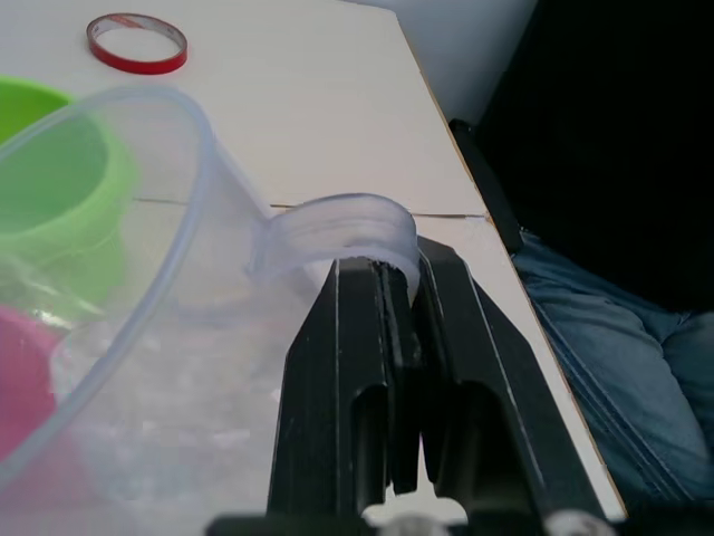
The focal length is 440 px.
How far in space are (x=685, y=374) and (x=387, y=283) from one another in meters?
0.760

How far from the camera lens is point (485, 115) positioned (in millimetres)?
837

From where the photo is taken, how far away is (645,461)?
1.773 ft

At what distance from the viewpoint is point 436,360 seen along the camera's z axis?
61 mm

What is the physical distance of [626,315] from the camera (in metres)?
0.700

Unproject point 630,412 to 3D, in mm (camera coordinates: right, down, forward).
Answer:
(368, 198, 579)

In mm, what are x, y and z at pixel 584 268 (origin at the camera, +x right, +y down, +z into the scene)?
(399, 7, 764)

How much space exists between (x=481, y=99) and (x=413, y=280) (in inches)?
33.60

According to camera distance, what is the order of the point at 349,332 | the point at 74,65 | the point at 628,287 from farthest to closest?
the point at 628,287 > the point at 74,65 > the point at 349,332

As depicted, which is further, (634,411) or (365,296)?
(634,411)

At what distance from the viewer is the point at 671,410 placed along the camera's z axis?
57.0cm

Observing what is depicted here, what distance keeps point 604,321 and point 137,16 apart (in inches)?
29.90

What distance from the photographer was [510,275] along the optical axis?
0.365 m

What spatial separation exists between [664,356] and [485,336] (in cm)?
78.3

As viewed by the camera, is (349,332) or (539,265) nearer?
(349,332)

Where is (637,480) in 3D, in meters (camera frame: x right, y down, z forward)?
(0.350, 0.269, 0.538)

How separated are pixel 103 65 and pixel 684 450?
781 millimetres

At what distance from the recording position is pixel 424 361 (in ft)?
0.206

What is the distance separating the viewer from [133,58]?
0.428m

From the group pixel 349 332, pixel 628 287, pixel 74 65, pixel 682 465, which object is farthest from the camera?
pixel 628 287

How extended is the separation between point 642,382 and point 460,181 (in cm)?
42.4

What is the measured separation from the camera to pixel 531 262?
0.770 metres
